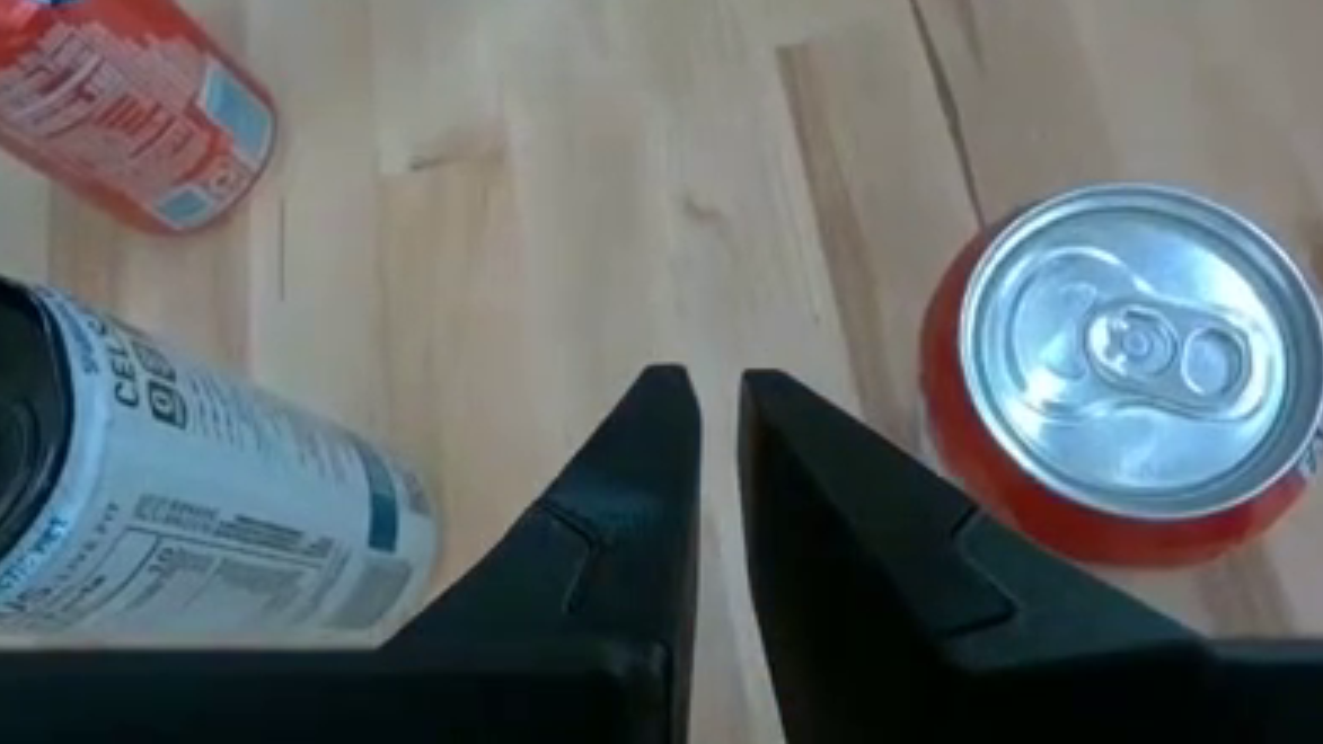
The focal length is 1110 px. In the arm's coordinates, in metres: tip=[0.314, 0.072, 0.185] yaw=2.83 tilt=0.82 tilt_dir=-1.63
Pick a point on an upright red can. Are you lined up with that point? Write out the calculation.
Upright red can: pixel (1141, 370)
Where the gripper would land if lowered straight down: (877, 618)
Gap right in the picture ≈ 0.049 m
Gap up in the picture ≈ 0.023 m
Picture right, in the arm's axes = (cos(yaw), sin(yaw)) = (cos(2.83), sin(2.83)) = (-0.952, 0.307)
Picture up, in the arm's axes = (-sin(yaw), cos(yaw)) = (-0.307, -0.952)
Move = gap right · picture right + gap up · picture up = 0.049 · (-0.952, 0.307) + 0.023 · (-0.307, -0.952) = (-0.054, -0.007) m
Goal = tip + move = (0.314, 0.072) + (-0.054, -0.007) = (0.260, 0.065) m
Distance to move = √((-0.054)² + (-0.007)²) = 0.054 m
Lined up (within 0.02 m)? 0.054 ≥ 0.02, so no
